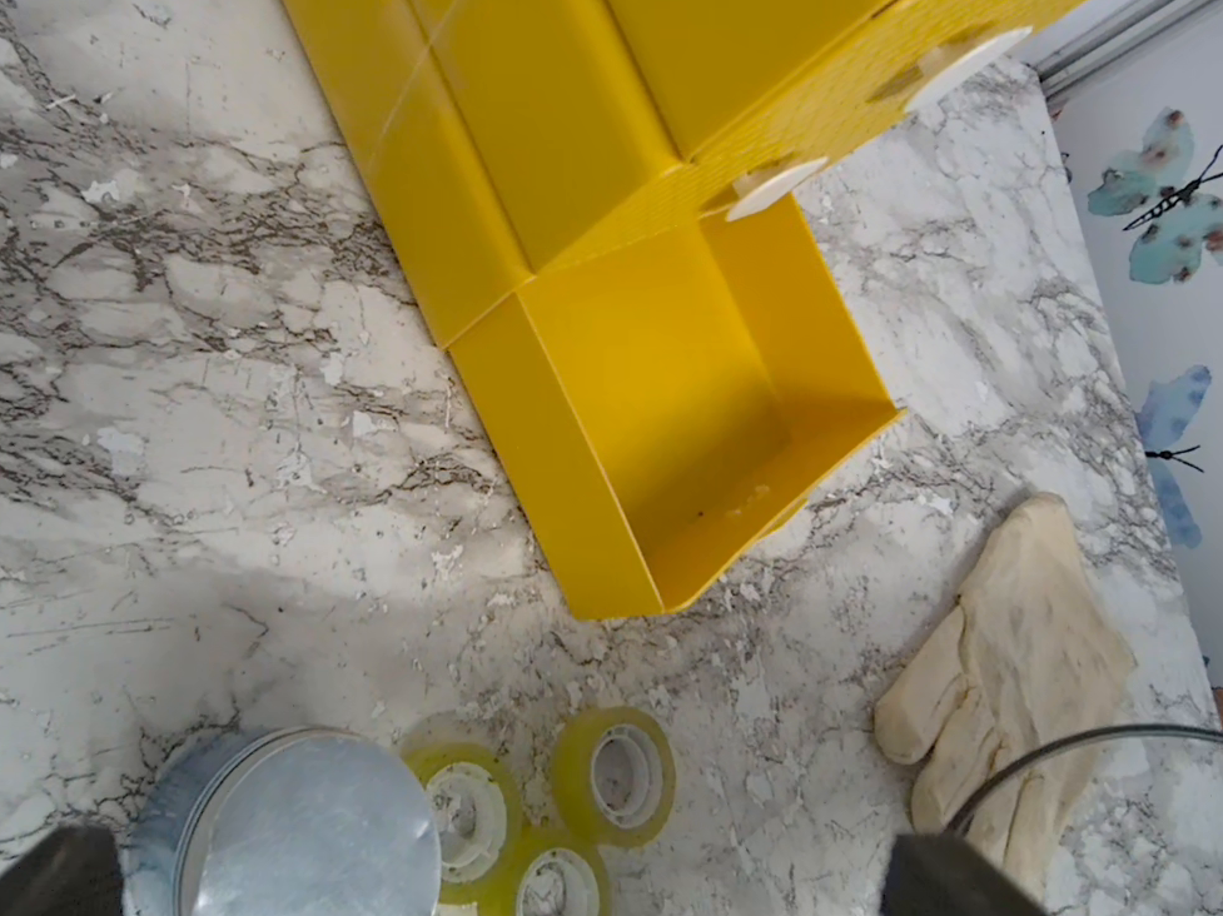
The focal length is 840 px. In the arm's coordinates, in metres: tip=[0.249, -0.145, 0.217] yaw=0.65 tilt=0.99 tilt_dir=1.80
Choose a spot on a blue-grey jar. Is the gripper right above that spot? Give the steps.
Blue-grey jar: at (304, 877)
Spot straight below the gripper: (212, 820)
Error right in the image ≈ 0.022 m
Error up in the image ≈ -0.013 m
Image right, in the arm's axes = (cos(yaw), sin(yaw)) = (cos(0.65), sin(0.65)) = (0.796, 0.605)
Image up, in the arm's axes = (-sin(yaw), cos(yaw)) = (-0.605, 0.796)
Move = error right * image right + error up * image up = 0.022 * (0.796, 0.605) + (-0.013) * (-0.605, 0.796) = (0.025, 0.003) m
Goal = tip + move = (0.249, -0.145) + (0.025, 0.003) = (0.274, -0.142) m
Distance to move = sqrt(0.025^2 + 0.003^2) = 0.025 m
Lined up (within 0.02 m)? 0.025 >= 0.02, so no
